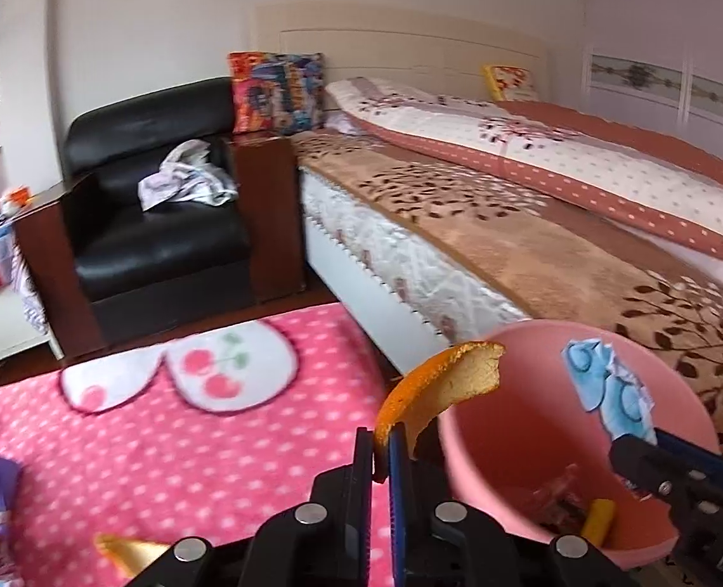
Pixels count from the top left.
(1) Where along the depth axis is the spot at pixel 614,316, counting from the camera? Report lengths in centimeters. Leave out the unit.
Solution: 36.4
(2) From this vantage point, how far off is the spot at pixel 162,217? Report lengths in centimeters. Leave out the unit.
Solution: 109.8
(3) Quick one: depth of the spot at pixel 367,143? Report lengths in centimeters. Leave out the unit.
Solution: 116.3
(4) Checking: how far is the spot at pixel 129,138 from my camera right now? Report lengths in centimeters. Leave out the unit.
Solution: 126.3
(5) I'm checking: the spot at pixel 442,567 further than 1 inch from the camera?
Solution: Yes.
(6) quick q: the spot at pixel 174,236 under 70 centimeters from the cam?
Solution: No.
